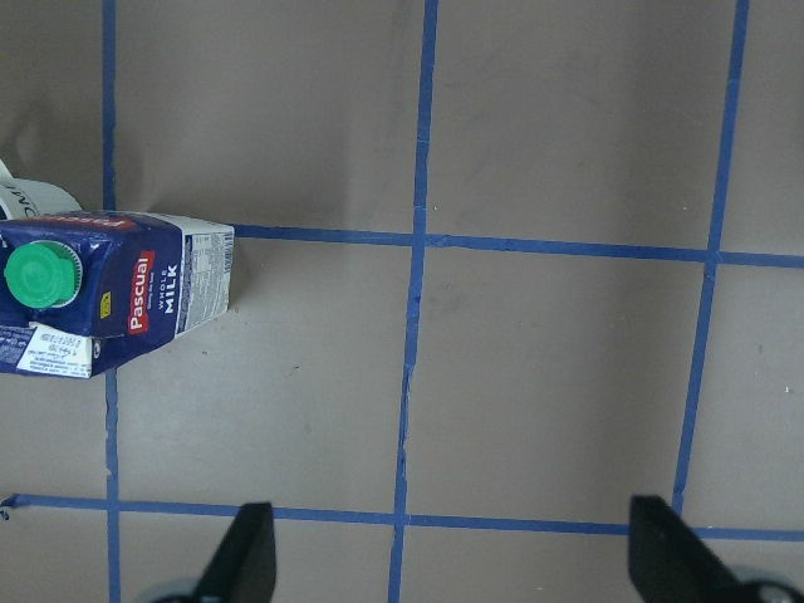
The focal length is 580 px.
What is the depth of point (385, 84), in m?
0.450
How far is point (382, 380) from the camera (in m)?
0.486
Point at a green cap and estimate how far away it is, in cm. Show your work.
Position in the image: (43, 270)
Edge pixels: (37, 241), (49, 307)
Apparent span = sqrt((49 - 37)^2 + (307 - 241)^2) = 67 px
Physical span: about 3.1 cm
Distance = focal length * physical span / apparent span = 580 * 3.1 / 67 = 26.8 cm
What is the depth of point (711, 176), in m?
0.463
